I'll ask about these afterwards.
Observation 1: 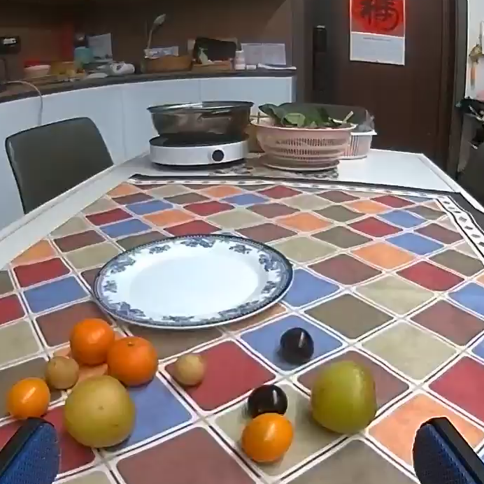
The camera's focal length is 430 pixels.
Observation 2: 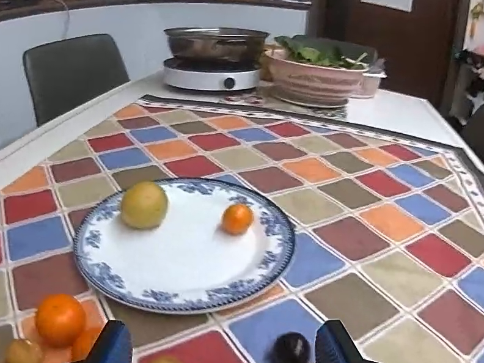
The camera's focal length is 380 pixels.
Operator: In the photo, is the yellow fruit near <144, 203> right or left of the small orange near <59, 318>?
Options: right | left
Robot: right
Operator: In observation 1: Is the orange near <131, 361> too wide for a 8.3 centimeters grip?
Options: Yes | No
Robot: No
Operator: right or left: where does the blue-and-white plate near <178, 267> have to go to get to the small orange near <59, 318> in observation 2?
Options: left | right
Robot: left
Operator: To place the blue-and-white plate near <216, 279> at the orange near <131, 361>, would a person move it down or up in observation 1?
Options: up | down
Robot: down
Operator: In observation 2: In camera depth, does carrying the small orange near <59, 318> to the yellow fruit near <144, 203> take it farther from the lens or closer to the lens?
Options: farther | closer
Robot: farther
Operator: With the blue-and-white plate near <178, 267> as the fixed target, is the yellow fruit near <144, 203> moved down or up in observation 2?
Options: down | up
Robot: down
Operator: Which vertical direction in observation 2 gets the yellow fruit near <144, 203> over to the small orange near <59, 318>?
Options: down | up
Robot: down
